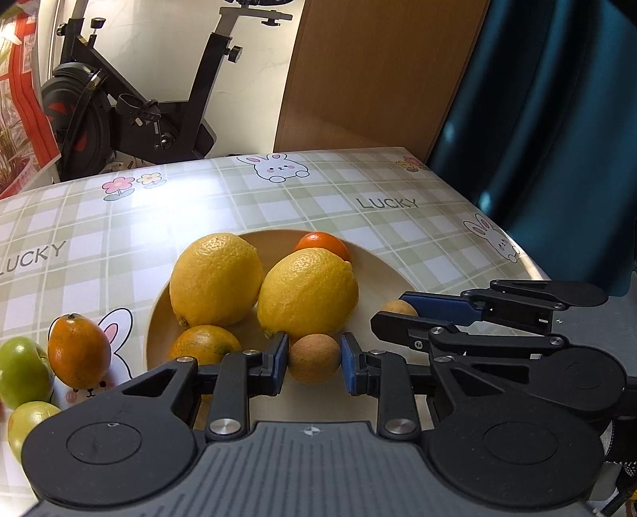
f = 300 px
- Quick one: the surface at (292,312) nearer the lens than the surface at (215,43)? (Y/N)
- Y
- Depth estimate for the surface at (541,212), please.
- roughly 36.6 cm
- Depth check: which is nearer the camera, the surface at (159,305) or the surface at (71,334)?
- the surface at (71,334)
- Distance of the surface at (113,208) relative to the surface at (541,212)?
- roughly 58.1 cm
